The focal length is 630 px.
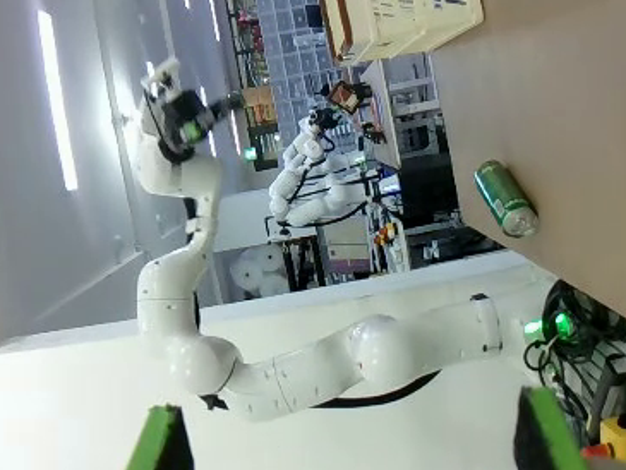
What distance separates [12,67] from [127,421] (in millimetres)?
1609

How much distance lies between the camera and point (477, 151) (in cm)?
97.9

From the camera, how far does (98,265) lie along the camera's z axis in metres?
3.15

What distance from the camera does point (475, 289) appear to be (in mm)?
1843

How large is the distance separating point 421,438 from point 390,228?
1092 mm

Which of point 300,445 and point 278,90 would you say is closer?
point 300,445

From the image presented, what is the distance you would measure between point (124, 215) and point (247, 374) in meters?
2.84

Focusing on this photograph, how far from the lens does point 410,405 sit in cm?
190.1

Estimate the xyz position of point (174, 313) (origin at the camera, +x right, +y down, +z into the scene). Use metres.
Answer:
(-0.245, 0.139, 1.082)

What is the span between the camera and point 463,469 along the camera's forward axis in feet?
6.36

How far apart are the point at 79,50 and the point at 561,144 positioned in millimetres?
3177

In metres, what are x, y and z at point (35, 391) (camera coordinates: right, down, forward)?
(-0.944, 0.541, 1.949)

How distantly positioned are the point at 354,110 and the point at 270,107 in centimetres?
337.2

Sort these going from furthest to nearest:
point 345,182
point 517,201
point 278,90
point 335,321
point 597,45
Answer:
point 278,90, point 345,182, point 335,321, point 517,201, point 597,45

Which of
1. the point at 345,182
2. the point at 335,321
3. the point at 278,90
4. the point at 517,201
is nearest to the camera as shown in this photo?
the point at 517,201

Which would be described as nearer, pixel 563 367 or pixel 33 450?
pixel 563 367

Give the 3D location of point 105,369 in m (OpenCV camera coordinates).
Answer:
(-0.667, 0.438, 1.914)

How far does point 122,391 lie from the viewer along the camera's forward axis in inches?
75.90

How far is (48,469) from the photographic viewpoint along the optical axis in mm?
2017

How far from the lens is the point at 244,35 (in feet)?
21.36

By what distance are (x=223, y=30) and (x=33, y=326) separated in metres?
4.90

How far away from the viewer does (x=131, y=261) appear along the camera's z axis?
3687 mm

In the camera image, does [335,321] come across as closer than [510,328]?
No
